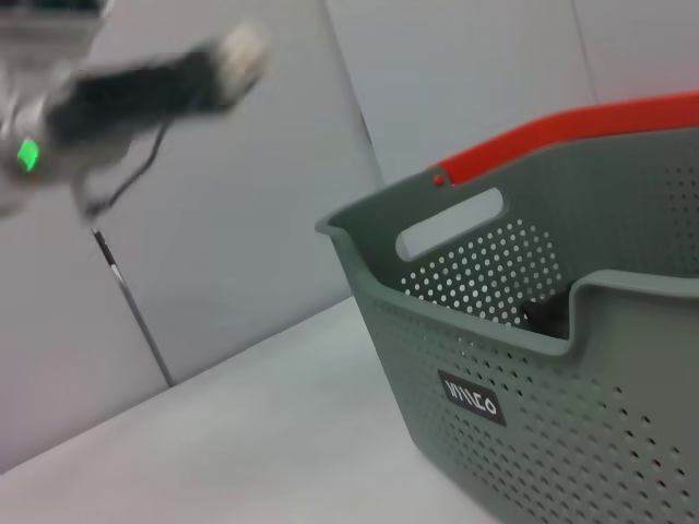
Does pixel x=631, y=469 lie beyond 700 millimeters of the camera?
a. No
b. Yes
a
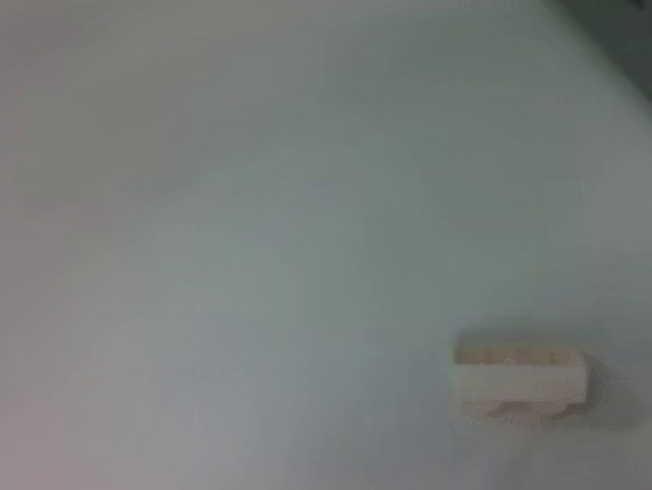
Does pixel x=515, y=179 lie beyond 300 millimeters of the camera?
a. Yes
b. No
b
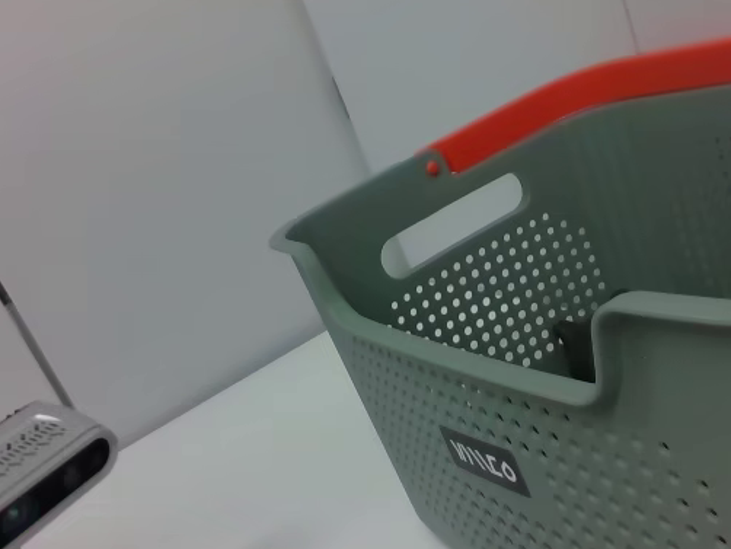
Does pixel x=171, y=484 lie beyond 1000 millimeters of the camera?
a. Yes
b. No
b
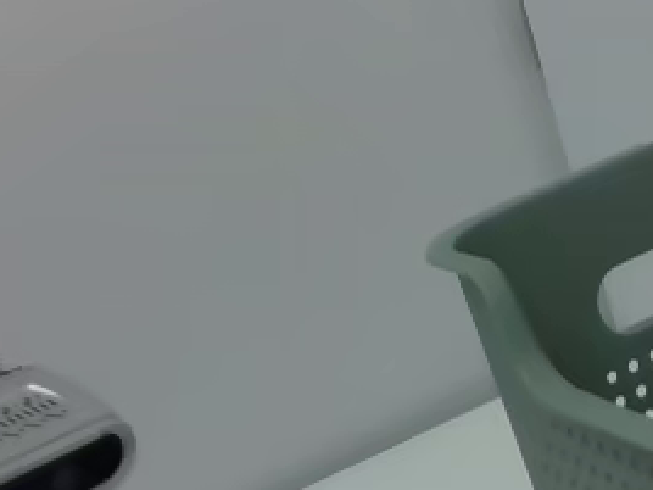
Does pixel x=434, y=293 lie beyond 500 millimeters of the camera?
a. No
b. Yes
b
